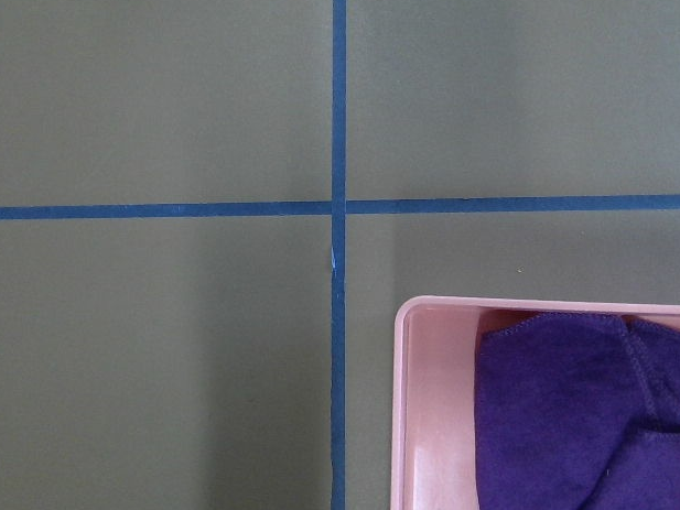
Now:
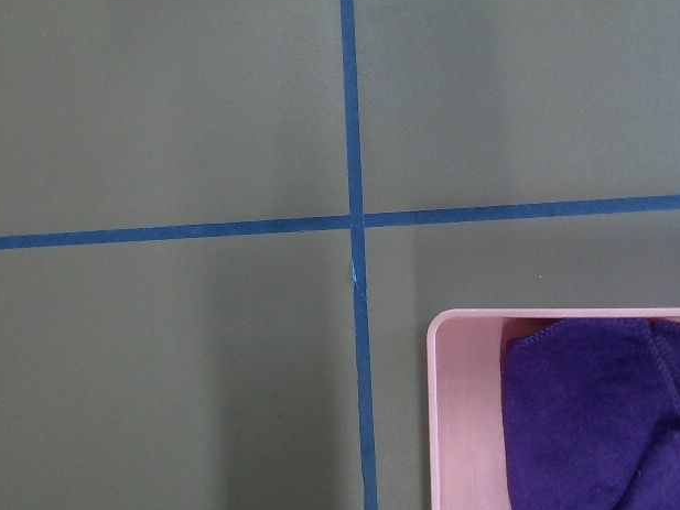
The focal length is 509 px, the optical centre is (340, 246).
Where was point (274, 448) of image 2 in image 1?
[245, 431]
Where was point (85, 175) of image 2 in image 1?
[69, 149]
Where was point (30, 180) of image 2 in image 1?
[14, 151]
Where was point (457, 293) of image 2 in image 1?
[436, 284]
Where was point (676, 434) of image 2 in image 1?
[646, 434]
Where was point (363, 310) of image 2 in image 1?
[340, 296]
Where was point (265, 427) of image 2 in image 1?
[236, 410]
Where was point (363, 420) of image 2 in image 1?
[335, 406]
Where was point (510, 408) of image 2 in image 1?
[482, 400]
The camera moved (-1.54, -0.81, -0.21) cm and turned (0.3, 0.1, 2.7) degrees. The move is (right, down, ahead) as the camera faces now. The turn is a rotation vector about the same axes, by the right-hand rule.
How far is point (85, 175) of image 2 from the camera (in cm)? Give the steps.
In image 1: (69, 149)
Lens distortion: small
With the camera's turn undone = (69, 149) rotated by (-0.3, -0.1, -2.7) degrees = (64, 165)
Disparity in x = 64 - 85 = -21 px
Pixels from centre = 64 - 340 = -276 px
Depth = (focal length * move right - pixels from centre * move ahead) / disparity = (509 * (-1.54) - (-276) * (-0.21)) / (-21) = (-783.86 - 57.96) / (-21) = -841.82 / (-21) = 40.1 cm
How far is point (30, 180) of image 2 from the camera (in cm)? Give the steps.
In image 1: (14, 151)
Lens distortion: small
With the camera's turn undone = (14, 151) rotated by (-0.3, -0.1, -2.7) degrees = (9, 169)
Disparity in x = 9 - 30 = -21 px
Pixels from centre = 9 - 340 = -331 px
Depth = (focal length * move right - pixels from centre * move ahead) / disparity = (509 * (-1.54) - (-331) * (-0.21)) / (-21) = (-783.86 - 69.51) / (-21) = -853.37 / (-21) = 40.6 cm
